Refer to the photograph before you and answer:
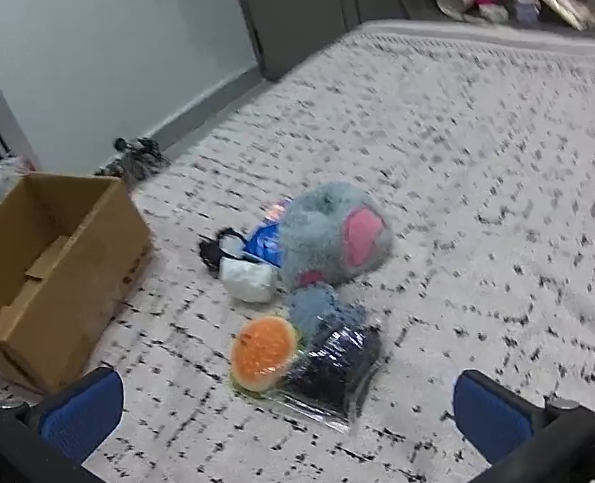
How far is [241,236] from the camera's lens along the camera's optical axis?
520 mm

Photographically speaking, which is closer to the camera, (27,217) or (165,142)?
(27,217)

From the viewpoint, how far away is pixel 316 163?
1.932 feet

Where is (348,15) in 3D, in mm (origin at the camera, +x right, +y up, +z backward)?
(164, 714, -1544)

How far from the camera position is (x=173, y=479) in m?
0.349

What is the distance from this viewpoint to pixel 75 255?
42.4cm

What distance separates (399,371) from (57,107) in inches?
55.11

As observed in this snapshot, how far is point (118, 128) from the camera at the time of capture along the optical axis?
1592 millimetres

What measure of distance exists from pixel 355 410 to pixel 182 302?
0.662 ft

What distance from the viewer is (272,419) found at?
0.366 meters

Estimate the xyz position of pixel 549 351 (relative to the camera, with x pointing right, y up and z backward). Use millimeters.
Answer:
(169, -73, -318)

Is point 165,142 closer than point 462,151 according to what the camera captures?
No

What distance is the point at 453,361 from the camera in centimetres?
33.5

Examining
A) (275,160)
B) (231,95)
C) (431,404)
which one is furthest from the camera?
(231,95)

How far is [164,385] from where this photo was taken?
0.412 m

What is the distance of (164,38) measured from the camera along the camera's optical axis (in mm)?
1608

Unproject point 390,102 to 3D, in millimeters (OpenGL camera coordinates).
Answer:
(120, 179, -657)

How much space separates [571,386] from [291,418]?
0.644 ft

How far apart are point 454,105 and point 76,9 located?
1227 millimetres

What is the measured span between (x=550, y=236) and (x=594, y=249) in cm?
4.2

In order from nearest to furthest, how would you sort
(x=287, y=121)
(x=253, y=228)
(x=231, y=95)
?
(x=253, y=228) → (x=287, y=121) → (x=231, y=95)

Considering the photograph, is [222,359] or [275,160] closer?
[222,359]

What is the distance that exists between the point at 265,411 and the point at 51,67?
53.26 inches
